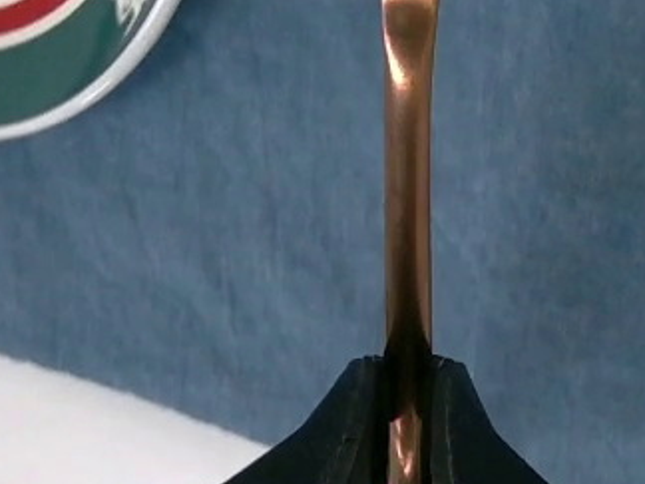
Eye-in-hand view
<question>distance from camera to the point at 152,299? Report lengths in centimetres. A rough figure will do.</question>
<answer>23 cm</answer>
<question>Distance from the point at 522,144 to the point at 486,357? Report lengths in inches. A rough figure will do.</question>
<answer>2 in</answer>
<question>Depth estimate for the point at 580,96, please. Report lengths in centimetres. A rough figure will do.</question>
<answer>16 cm</answer>
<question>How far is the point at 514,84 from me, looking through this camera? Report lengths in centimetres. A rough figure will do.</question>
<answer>16 cm</answer>
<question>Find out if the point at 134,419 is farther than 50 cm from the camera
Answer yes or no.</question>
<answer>No</answer>
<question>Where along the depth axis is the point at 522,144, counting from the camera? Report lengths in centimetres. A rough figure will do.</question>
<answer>17 cm</answer>
